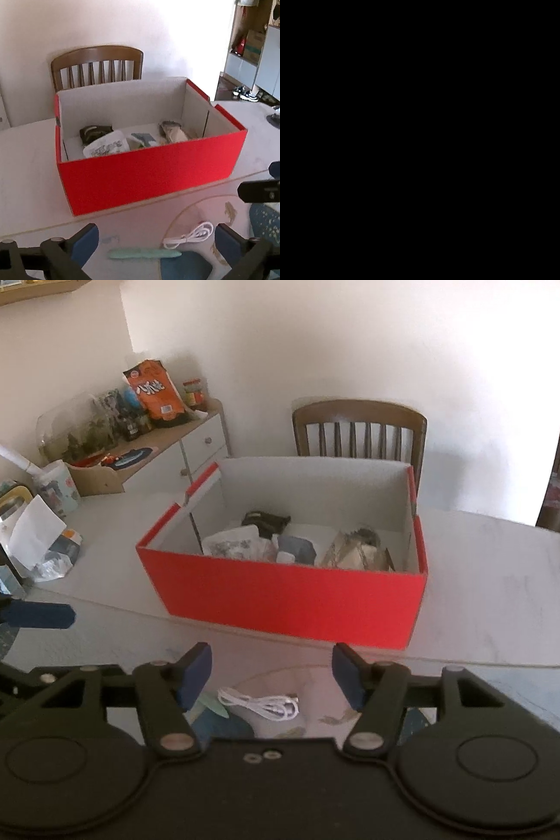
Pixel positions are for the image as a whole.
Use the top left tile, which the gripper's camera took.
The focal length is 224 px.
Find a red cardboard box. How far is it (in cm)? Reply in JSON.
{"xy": [153, 172], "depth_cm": 29.8}
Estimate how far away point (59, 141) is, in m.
0.27
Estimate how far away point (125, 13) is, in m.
0.85
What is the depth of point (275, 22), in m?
1.82
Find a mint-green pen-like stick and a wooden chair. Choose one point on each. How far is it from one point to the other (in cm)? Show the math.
Mint-green pen-like stick: at (144, 254), depth: about 27.0 cm
Wooden chair: at (97, 54), depth: about 93.1 cm
Difference across the image: about 72.1 cm
Depth difference = 93.1 - 27.0 = 66.1 cm
Distance = sqrt(difference across the image^2 + depth difference^2) = sqrt(72.1^2 + 66.1^2) = 97.8 cm
